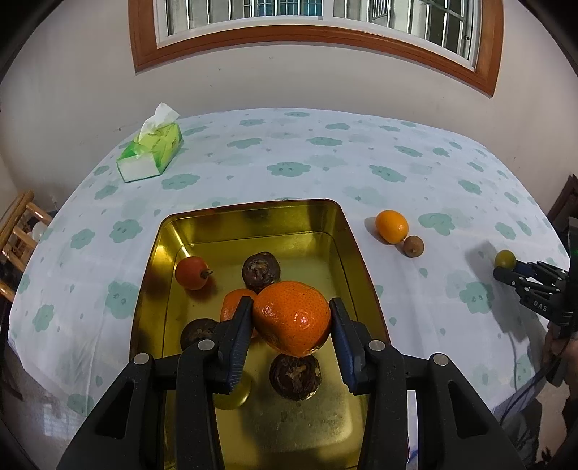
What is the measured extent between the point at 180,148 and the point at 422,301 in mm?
494

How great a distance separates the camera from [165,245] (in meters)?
0.19

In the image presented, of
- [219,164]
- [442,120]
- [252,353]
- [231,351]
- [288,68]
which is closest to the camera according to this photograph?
[231,351]

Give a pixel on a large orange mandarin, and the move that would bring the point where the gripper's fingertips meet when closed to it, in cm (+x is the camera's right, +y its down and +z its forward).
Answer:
[292,318], offset (0.1, -0.2, -3.4)

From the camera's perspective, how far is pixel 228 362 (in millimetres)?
68

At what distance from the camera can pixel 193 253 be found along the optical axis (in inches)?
8.81

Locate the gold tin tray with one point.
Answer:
(253, 217)

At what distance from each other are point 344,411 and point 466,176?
1.657 ft

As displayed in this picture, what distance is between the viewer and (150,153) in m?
0.30

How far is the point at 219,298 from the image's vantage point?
194 mm

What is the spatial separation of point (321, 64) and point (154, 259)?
0.79 metres

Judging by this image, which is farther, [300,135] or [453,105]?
[453,105]

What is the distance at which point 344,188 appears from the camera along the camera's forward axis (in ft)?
0.98

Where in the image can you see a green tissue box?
[152,152]

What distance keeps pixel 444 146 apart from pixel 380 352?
619 millimetres

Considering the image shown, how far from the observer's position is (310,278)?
0.21 meters

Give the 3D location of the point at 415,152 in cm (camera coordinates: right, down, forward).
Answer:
(27.4, -20.5, 40.3)

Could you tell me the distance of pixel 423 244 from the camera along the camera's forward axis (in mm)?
215

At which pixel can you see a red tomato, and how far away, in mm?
(192, 273), 183 mm

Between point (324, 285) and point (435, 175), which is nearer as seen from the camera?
point (324, 285)

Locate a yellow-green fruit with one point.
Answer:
[235,396]

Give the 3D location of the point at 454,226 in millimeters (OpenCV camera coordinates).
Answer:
(240, -27, 260)

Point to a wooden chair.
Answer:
(18, 224)
